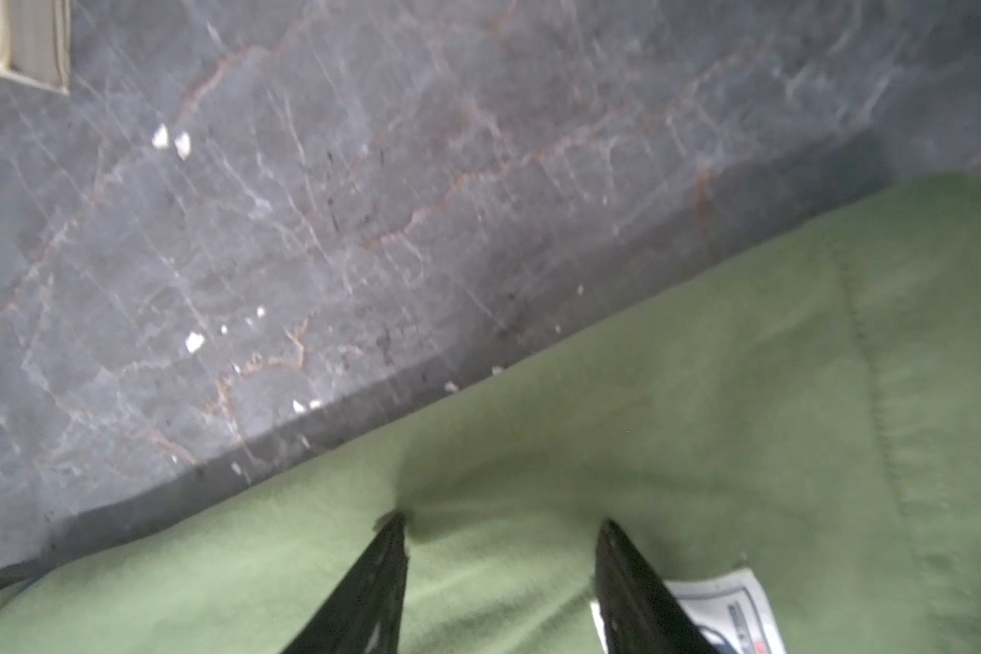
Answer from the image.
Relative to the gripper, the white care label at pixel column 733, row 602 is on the right.
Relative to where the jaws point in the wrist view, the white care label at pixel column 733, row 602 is 1.0 centimeters down.
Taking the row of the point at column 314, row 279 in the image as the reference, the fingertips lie below it.
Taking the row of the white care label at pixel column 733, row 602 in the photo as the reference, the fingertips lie above it.
